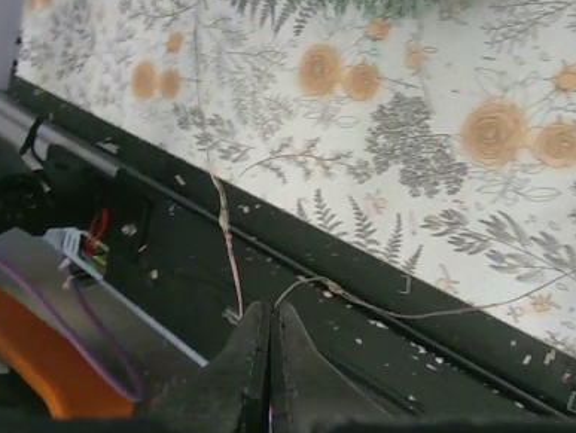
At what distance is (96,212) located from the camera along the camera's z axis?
619 mm

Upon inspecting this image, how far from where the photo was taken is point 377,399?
0.431 meters

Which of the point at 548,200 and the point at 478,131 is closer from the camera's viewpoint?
the point at 548,200

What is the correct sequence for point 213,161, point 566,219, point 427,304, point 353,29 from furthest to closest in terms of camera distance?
point 213,161, point 353,29, point 427,304, point 566,219

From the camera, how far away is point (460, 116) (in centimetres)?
38.9

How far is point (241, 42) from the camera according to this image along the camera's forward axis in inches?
19.96

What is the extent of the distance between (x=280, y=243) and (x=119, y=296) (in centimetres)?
22.8

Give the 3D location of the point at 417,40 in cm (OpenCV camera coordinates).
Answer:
(8.9, -12.1, 40.7)

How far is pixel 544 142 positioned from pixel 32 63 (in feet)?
2.025

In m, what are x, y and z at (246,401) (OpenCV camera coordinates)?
(-0.006, 0.026, 0.081)

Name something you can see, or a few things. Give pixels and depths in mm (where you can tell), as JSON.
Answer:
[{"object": "thin tan thread", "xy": [225, 232]}, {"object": "black rail", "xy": [418, 351], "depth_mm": 411}]

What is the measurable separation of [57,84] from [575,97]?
0.566 metres

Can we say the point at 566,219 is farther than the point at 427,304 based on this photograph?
No

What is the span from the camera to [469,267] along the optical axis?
38.8cm

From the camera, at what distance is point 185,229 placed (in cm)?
55.6

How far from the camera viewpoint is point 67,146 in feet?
2.198

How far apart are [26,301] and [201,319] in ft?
0.913

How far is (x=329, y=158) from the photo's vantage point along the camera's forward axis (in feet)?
1.488
